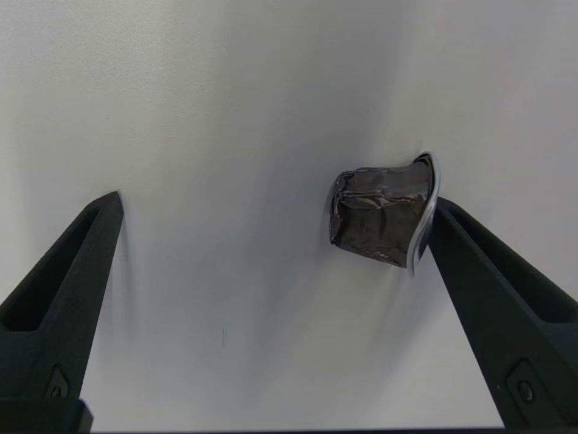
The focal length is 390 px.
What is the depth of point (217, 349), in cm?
16.3
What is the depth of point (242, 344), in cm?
16.1
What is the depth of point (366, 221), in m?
0.11
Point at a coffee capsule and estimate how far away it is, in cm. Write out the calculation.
Location: (382, 210)
Edges: (333, 185), (432, 216)
Size in pixels = sqrt((432 - 333)**2 + (216 - 185)**2) = 104 px
Actual size ~ 3.0 cm
Depth = focal length * actual size / size in pixels = 390 * 3.0 / 104 = 11.2 cm
